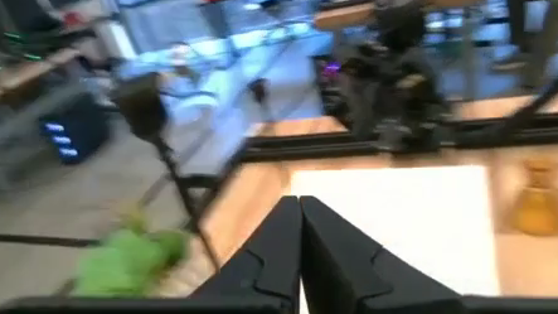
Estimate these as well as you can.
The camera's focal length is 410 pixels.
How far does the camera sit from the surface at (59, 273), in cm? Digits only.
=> 209.3
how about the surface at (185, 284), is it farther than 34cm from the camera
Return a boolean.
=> True
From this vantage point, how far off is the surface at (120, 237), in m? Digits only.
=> 0.467
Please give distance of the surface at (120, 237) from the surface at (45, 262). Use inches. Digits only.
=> 83.2
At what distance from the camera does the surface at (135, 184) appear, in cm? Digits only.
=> 282.4
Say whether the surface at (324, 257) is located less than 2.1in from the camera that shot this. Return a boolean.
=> False
